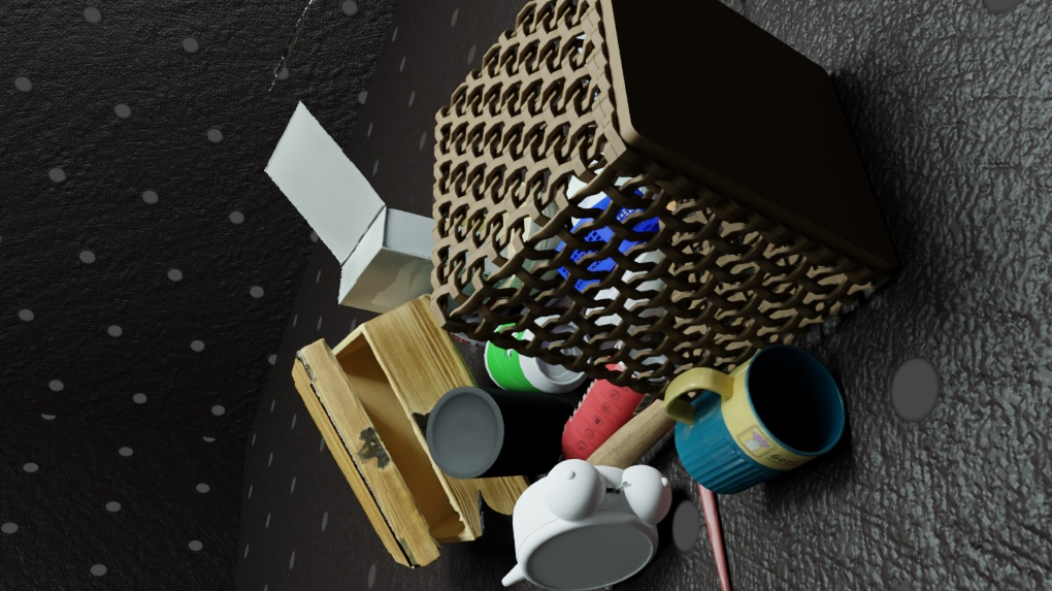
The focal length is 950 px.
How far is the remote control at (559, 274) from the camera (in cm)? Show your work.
Opposite edges: (529, 272), (609, 257)
Physical size across the line of sight ≈ 9.0 cm
Apparent size = √((609 - 529)² + (272 - 257)²) = 81 px
Depth = focal length · physical size / apparent size = 950 · 9.0 / 81 = 105.6 cm
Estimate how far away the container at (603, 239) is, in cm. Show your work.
Opposite edges: (561, 277), (640, 210)
Physical size across the line of sight ≈ 10.6 cm
Apparent size = √((640 - 561)² + (277 - 210)²) = 104 px
Depth = focal length · physical size / apparent size = 950 · 10.6 / 104 = 96.8 cm
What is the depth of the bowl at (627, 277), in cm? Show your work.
Opposite edges: (588, 314), (661, 249)
Physical size across the line of sight ≈ 9.4 cm
Apparent size = √((661 - 588)² + (314 - 249)²) = 98 px
Depth = focal length · physical size / apparent size = 950 · 9.4 / 98 = 91.1 cm
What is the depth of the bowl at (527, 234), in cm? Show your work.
Opposite edges: (575, 178), (500, 289)
Physical size across the line of sight ≈ 17.0 cm
Apparent size = √((575 - 500)² + (289 - 178)²) = 134 px
Depth = focal length · physical size / apparent size = 950 · 17.0 / 134 = 120.5 cm
